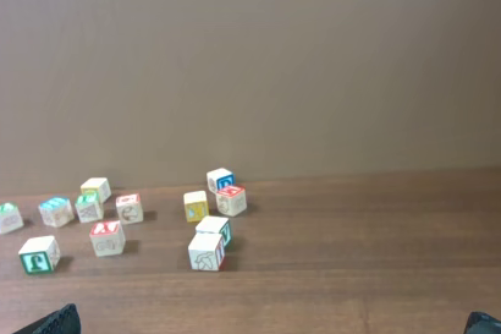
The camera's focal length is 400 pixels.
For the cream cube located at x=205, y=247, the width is 3.7 centimetres.
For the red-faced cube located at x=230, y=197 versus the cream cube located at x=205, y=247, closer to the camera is the cream cube.
